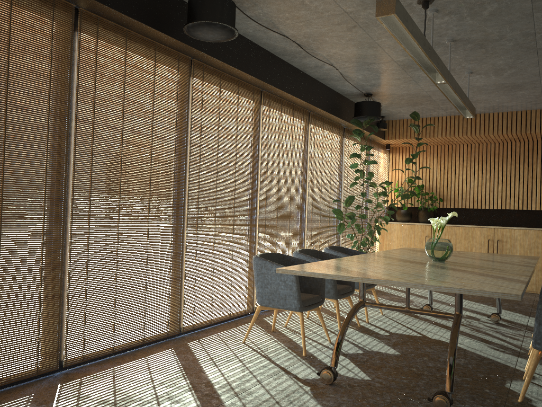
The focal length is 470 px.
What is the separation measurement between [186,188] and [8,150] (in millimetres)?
2011

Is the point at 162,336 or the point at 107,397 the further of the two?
the point at 162,336

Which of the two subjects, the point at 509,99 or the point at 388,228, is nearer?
the point at 509,99

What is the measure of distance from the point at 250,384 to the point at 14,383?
1813 mm

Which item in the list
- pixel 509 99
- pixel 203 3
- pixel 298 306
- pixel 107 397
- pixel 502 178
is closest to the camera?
pixel 107 397

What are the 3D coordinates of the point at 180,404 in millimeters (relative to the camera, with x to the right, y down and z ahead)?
(-645, 1435, 3354)

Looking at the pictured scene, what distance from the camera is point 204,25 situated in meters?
4.23

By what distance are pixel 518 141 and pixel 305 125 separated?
5097 millimetres

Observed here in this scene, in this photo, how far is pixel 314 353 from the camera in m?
4.69

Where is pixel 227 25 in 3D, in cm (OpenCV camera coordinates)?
(-39, -161, 425)

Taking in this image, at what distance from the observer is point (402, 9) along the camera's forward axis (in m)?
3.59

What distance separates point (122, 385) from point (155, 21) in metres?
3.21

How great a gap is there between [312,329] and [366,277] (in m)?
2.32

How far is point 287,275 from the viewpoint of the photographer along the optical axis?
185 inches

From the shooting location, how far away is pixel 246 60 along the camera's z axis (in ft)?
18.7

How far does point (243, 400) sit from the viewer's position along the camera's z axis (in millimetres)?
3470

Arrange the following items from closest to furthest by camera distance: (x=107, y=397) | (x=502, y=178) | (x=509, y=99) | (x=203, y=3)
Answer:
(x=107, y=397) < (x=203, y=3) < (x=509, y=99) < (x=502, y=178)

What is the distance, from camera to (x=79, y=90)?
4.00 metres

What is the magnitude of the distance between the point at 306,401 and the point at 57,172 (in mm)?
2671

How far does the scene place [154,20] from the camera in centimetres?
440

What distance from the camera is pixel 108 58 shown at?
424 cm

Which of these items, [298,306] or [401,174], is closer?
[298,306]

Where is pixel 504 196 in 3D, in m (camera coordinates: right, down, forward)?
(4.99, -0.14, 10.04)
